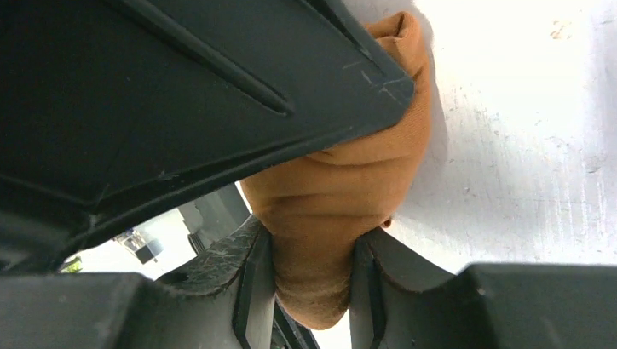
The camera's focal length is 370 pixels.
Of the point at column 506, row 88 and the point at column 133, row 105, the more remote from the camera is the point at column 506, row 88.
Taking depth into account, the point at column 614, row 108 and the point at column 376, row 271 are 6.1 cm apart.
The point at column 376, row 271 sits 8.1 cm from the camera.
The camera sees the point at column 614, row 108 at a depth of 7.4 cm.
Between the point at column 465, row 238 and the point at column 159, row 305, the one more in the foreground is the point at column 159, row 305.
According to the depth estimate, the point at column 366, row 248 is 9.5 cm from the camera.
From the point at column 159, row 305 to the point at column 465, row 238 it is 10.9 cm.
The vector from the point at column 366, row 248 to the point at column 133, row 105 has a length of 6.3 cm.
